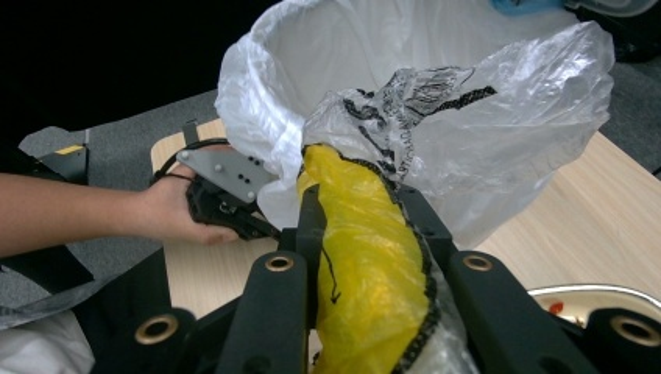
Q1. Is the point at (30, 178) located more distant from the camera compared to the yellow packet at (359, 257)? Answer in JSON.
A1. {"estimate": true}

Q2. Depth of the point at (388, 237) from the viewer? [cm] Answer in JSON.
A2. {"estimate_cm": 7.8}

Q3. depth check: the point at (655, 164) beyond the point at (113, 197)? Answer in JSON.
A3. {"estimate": true}

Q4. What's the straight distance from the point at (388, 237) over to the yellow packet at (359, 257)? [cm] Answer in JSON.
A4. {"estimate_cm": 0.9}

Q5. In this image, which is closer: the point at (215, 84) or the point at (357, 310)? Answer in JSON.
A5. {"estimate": "point at (357, 310)"}

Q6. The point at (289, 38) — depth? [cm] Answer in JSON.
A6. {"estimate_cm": 27.3}

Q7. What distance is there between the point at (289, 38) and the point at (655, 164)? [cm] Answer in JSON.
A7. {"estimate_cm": 142.2}

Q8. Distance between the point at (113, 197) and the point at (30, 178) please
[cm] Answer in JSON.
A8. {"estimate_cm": 9.0}

